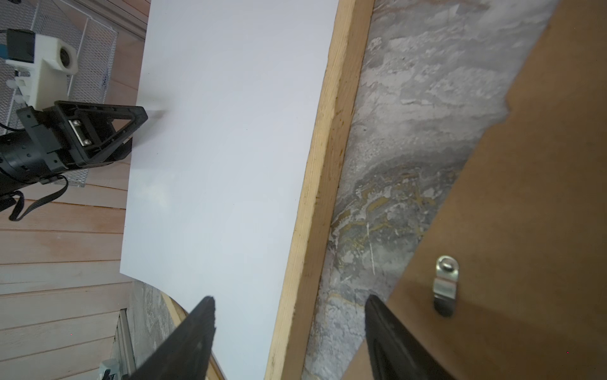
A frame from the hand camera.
1. Is the small metal clip at (445, 282) less than 0.15m from the gripper's fingertips? Reply YES or NO.
YES
2. Identify whether the backing board at (525, 165) is left or right of the gripper in the image.
right
3. Find the depth of the backing board at (525, 165). In m, please.
around 0.081m
4. In the tool frame, what's the up-or-down component of the offset to the backing board at (525, 165) from the tool axis, in m?
up by 0.058m
